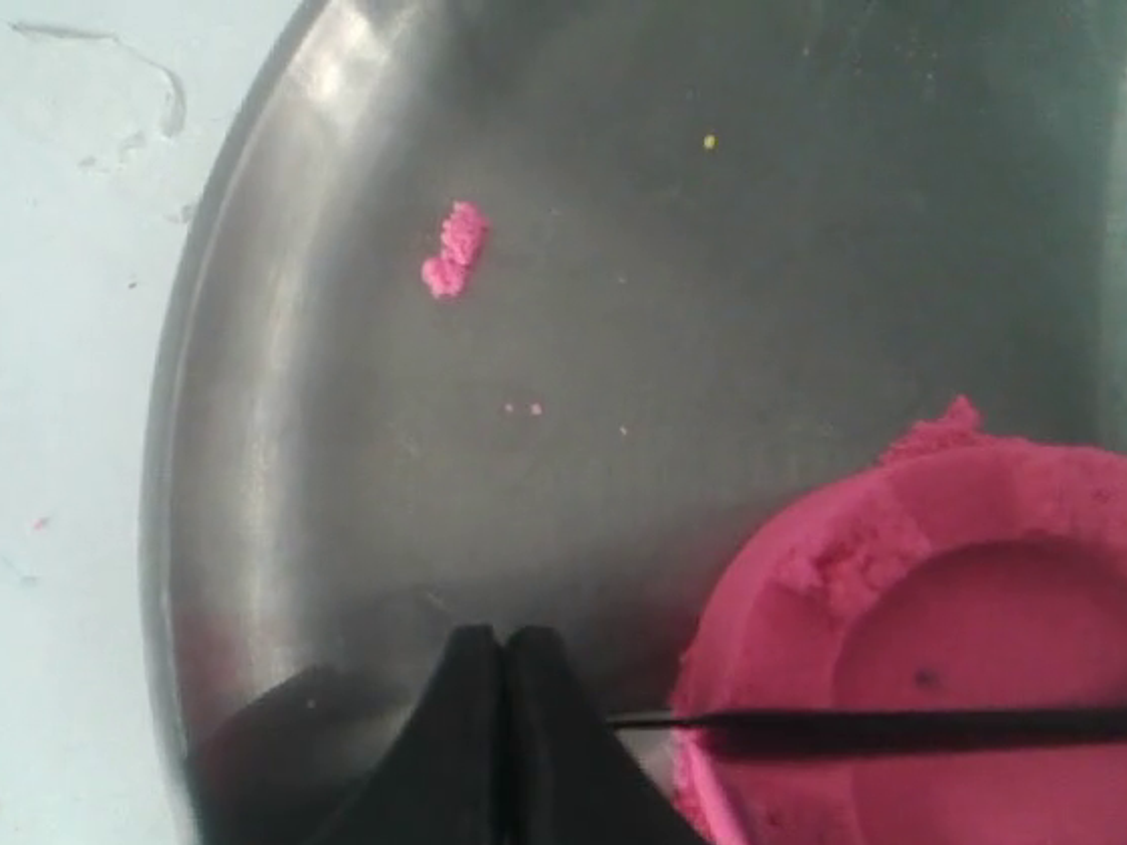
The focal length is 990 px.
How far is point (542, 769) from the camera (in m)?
0.084
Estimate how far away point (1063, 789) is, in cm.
11.5
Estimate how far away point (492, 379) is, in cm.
14.9
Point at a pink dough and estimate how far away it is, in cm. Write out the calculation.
Pixel: (445, 272)
Endpoints: (435, 295), (476, 208)
Size in the image = sqrt((476 - 435)**2 + (295 - 208)**2) = 96 px
Physical size ~ 1.6 cm
Distance = focal length * physical size / size in the image = 990 * 1.6 / 96 = 16.5 cm
